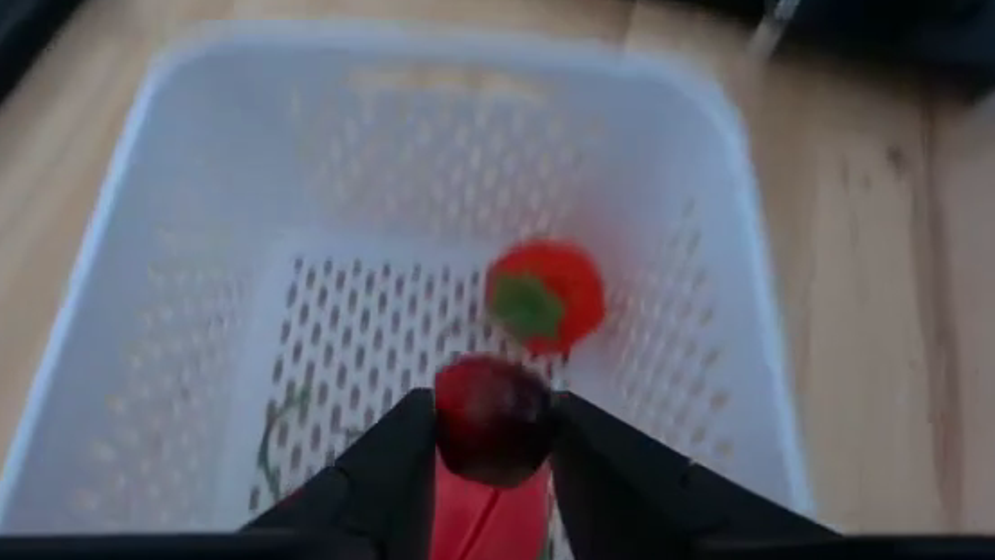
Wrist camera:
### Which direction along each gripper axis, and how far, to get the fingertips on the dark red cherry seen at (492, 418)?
left by 0.1 centimetres, up by 0.6 centimetres, back by 0.9 centimetres

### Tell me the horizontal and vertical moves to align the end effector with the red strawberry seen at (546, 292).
right by 2.3 centimetres, up by 0.0 centimetres

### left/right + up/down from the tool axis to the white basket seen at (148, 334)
left by 8.6 centimetres, up by 0.1 centimetres

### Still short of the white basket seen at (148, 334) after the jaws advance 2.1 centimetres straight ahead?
yes

